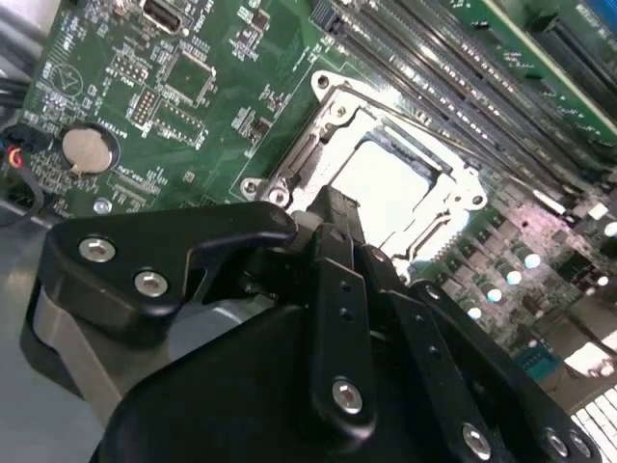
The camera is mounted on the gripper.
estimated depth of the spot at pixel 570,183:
18 centimetres.
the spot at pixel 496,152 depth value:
17 centimetres.
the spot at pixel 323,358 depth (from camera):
7 centimetres.
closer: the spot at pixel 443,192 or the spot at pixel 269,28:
The spot at pixel 269,28.
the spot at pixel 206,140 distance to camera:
17 centimetres.
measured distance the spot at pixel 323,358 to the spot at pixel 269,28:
13 centimetres.
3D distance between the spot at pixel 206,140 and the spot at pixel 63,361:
12 centimetres.
